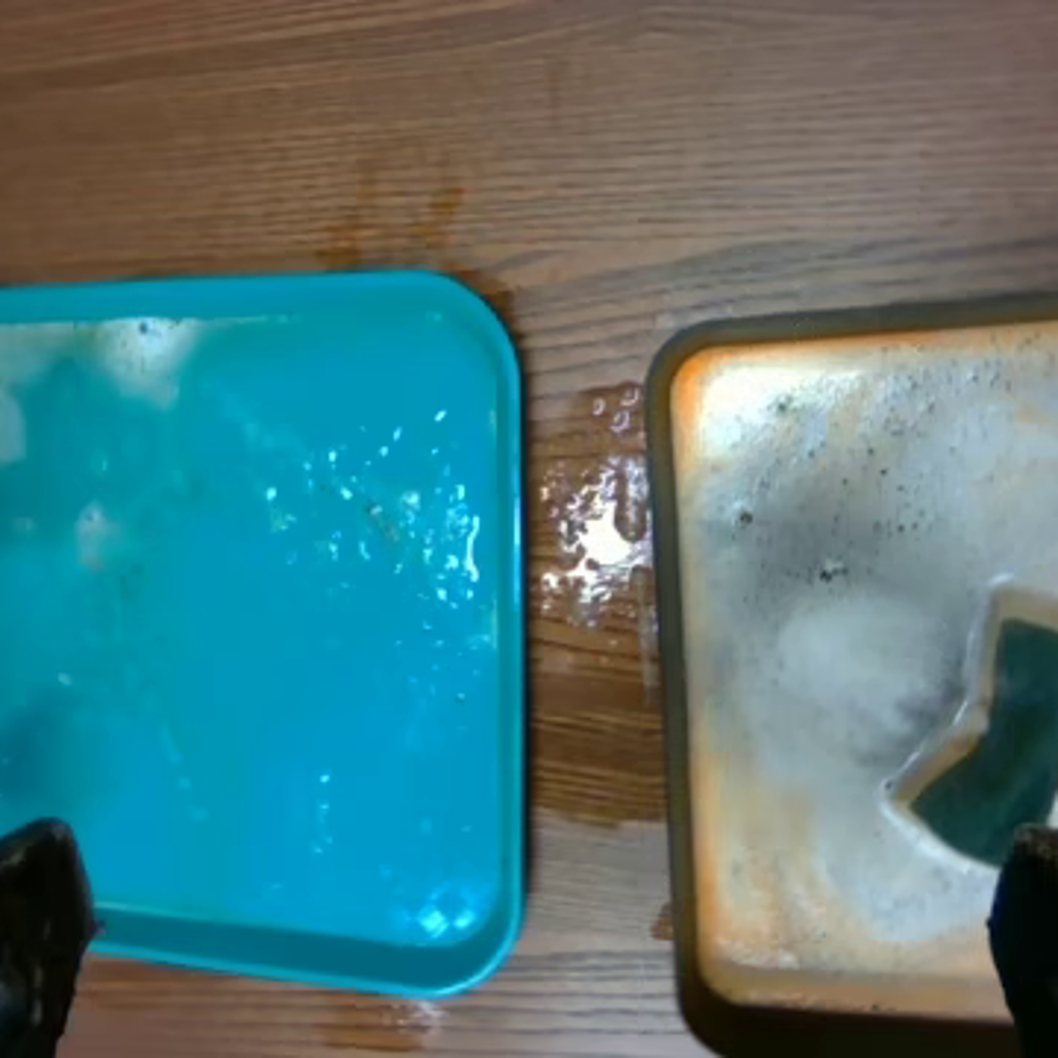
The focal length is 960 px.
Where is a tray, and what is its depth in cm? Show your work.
Position in the image: (116, 509)
Edge pixels: (111, 287), (121, 954)
Apparent size = sqrt((121 - 111)**2 + (954 - 287)**2) = 667 px
True size ~ 30.5 cm
Distance from the camera = focal length * true size / apparent size = 960 * 30.5 / 667 = 43.9 cm
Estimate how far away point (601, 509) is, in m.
0.382
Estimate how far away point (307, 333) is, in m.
0.403
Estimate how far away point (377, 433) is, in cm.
40.0
